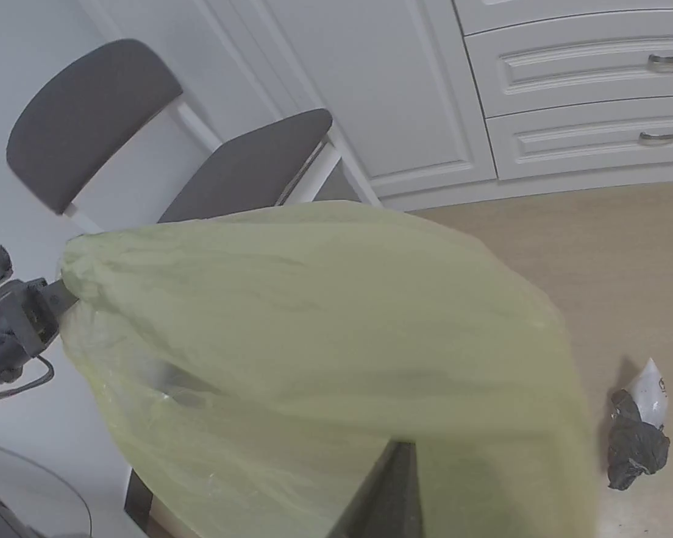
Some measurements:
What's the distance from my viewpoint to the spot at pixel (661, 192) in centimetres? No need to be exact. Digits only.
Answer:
49
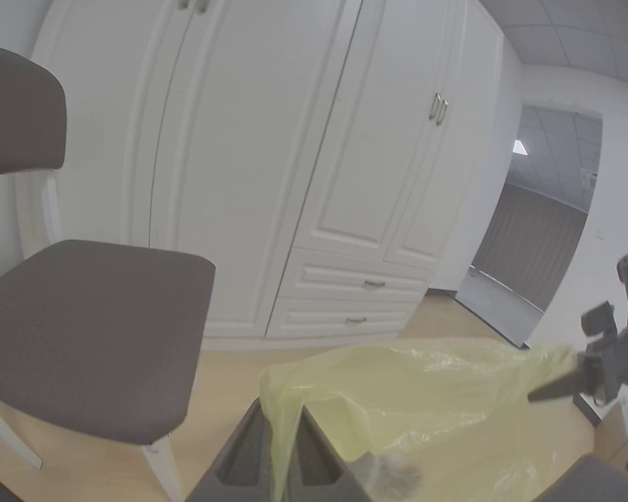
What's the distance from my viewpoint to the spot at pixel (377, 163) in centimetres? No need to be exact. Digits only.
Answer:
70
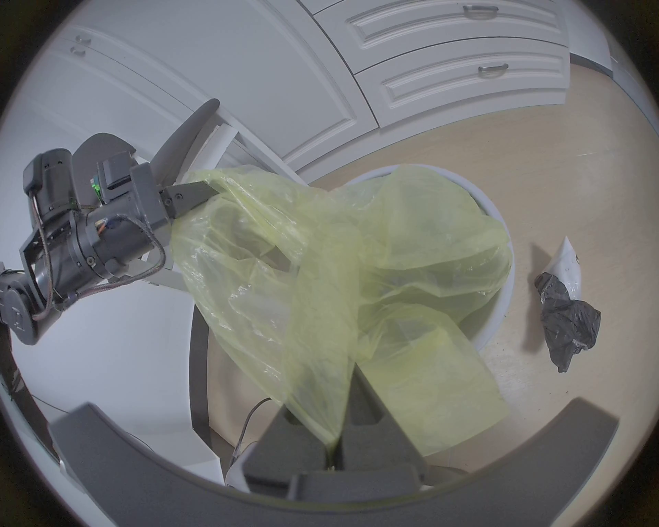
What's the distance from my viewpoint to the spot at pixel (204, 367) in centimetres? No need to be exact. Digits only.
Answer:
69
